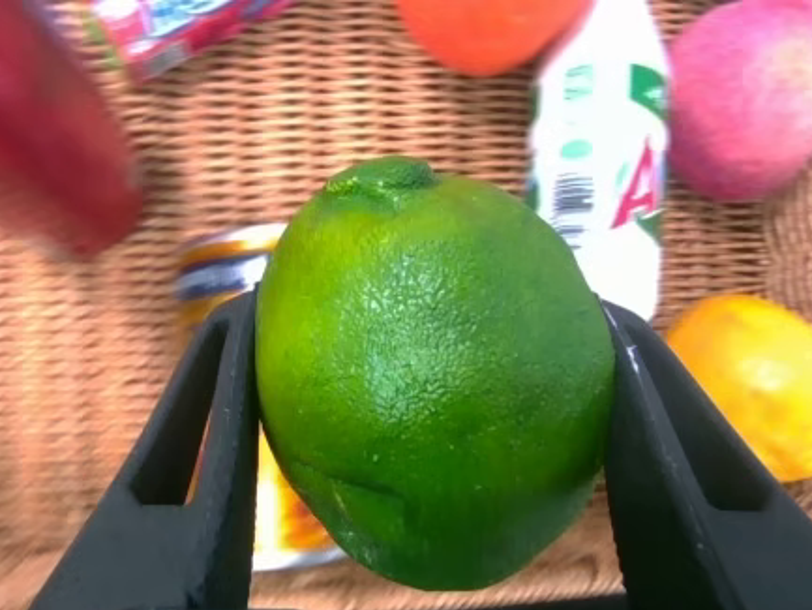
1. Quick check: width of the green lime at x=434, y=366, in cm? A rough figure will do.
7 centimetres
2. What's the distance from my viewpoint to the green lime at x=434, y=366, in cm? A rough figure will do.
9 centimetres
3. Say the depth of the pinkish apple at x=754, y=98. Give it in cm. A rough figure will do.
21 centimetres
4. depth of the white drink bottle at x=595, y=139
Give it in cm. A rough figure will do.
21 centimetres
